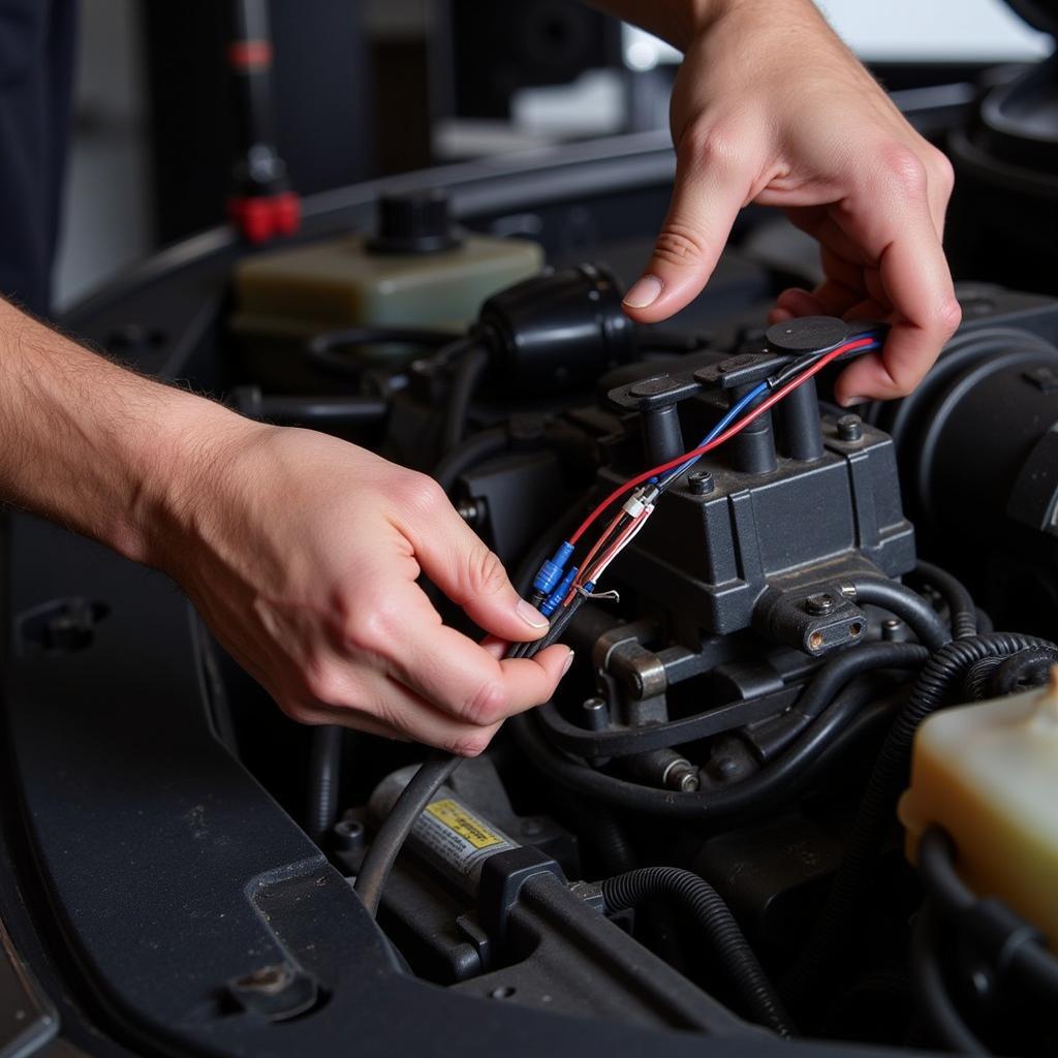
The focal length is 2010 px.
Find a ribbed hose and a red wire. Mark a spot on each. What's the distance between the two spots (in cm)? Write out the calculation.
Ribbed hose: pixel (712, 928), depth: about 73.2 cm
Red wire: pixel (723, 435), depth: about 78.7 cm
Offset in the image plane: about 18.2 cm
Depth offset = 78.7 - 73.2 = 5.5 cm
Straight-line distance = sqrt(offset in the image plane^2 + depth offset^2) = sqrt(18.2^2 + 5.5^2) = 19.0 cm
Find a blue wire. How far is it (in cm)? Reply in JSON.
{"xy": [740, 409], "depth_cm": 79.4}
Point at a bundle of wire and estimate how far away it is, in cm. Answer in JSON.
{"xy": [587, 576], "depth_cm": 78.4}
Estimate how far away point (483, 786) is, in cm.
85.8
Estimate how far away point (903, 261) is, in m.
0.878
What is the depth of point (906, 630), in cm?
81.7
